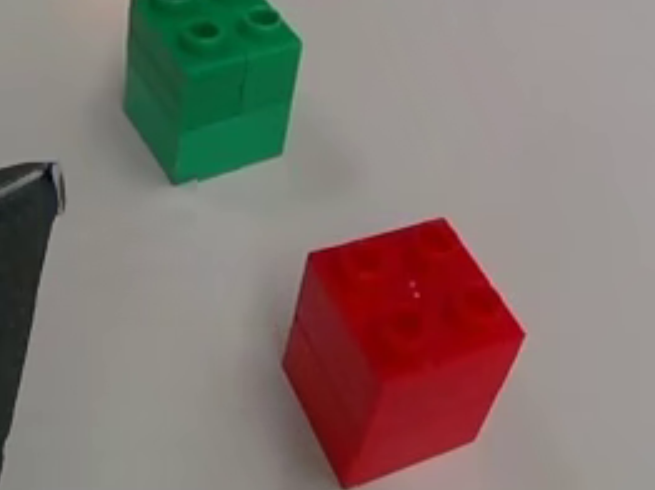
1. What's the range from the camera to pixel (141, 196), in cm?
around 24.1 cm
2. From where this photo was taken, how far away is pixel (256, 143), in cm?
around 24.8 cm
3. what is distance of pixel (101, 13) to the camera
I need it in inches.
around 11.1 in
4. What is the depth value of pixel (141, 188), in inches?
around 9.5 in
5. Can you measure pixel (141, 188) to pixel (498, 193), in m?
around 0.092 m
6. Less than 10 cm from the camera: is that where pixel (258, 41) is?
no
